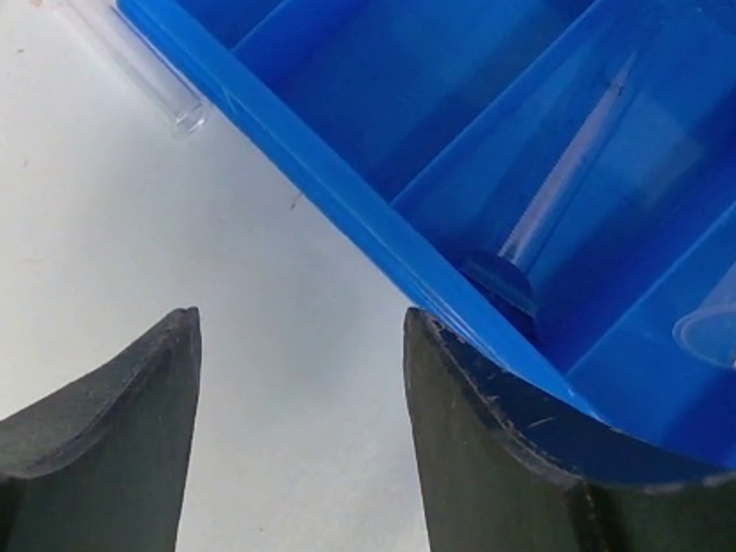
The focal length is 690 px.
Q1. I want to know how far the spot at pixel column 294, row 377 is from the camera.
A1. The depth is 29.6 cm.

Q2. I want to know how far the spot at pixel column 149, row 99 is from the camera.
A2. The depth is 30.9 cm.

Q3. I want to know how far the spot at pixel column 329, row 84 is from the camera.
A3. The depth is 30.7 cm.

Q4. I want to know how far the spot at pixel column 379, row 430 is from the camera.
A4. The depth is 29.5 cm.

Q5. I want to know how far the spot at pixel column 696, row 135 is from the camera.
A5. The depth is 31.0 cm.

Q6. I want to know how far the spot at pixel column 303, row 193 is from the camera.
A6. The depth is 30.1 cm.

